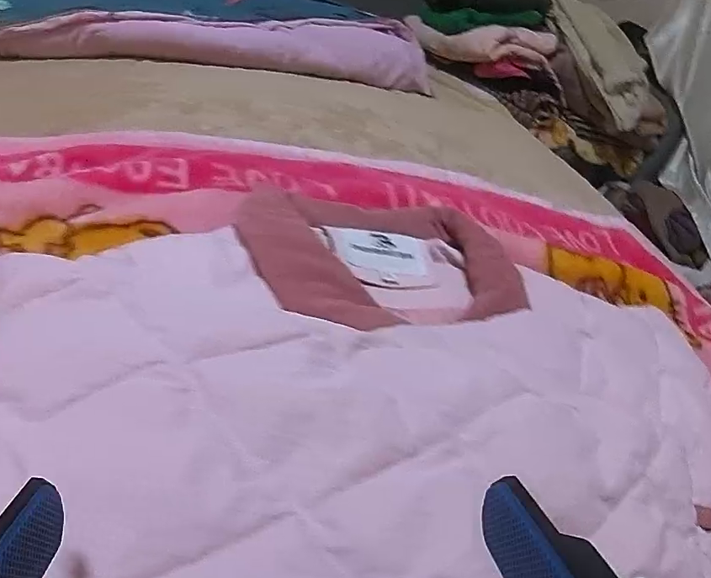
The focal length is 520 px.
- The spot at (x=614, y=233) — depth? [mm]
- 719 mm
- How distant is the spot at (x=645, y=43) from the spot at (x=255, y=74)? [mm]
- 1641 mm
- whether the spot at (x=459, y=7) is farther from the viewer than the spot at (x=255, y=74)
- Yes
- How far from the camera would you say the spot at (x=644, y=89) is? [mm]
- 1556 mm
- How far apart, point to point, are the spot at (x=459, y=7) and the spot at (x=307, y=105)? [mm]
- 1051 mm
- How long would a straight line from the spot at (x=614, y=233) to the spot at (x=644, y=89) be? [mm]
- 1241 mm
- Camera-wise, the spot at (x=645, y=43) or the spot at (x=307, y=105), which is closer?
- The spot at (x=307, y=105)
